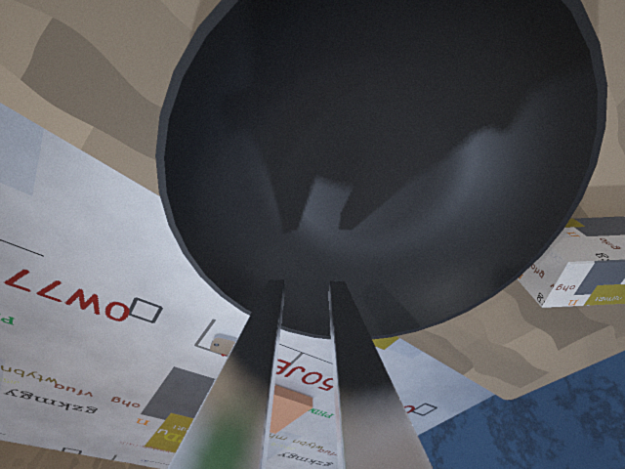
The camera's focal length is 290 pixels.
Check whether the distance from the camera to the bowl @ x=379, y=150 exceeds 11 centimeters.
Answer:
yep
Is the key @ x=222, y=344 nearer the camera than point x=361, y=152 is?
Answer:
nope
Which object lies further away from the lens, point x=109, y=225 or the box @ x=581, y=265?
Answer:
point x=109, y=225
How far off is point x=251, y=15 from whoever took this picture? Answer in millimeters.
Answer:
90
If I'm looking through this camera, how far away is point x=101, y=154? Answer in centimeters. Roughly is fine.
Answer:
14
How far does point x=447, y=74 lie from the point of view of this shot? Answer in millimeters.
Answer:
119
